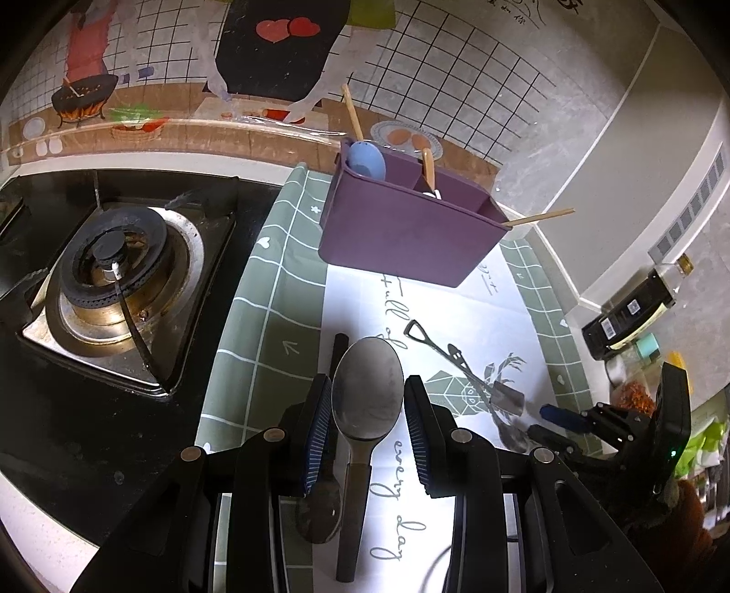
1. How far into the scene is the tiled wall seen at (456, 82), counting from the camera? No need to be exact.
11 inches
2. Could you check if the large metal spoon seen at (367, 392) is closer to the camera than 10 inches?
yes
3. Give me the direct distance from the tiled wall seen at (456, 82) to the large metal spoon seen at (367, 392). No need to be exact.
16 inches
